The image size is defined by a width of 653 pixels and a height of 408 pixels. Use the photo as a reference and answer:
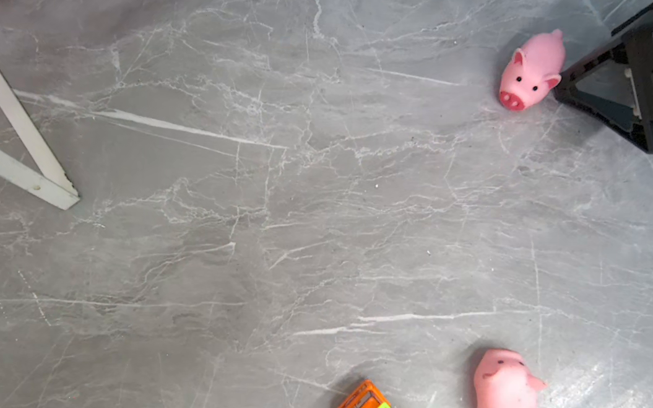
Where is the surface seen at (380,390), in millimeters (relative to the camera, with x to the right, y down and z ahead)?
(32, 104, 239)

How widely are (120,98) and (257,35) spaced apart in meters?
0.104

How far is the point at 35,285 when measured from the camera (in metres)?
0.258

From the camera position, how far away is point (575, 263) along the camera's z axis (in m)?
0.261

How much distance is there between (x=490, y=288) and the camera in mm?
256

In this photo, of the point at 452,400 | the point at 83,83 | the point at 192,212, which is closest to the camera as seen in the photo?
the point at 452,400

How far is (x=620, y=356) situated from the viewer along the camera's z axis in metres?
0.244

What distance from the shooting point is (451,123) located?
0.949 feet

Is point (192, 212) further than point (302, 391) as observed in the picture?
Yes

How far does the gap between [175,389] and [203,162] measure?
0.445 ft

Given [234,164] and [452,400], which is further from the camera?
[234,164]

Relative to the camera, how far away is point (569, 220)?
0.269m

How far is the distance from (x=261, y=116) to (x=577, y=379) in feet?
0.830

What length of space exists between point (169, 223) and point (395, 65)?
183mm

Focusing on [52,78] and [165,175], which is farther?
[52,78]

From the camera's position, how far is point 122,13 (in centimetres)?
31.7

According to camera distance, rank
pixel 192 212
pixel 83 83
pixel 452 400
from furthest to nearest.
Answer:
pixel 83 83
pixel 192 212
pixel 452 400

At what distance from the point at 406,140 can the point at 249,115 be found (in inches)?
4.24

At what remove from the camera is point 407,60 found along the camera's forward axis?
30.4 centimetres

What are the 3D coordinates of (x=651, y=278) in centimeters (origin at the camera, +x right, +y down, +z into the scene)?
(20.3, 4.4, 25.8)

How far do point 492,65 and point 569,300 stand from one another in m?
0.157

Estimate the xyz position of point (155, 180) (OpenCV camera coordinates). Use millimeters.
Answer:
(-114, -13, 279)

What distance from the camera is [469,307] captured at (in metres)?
0.253
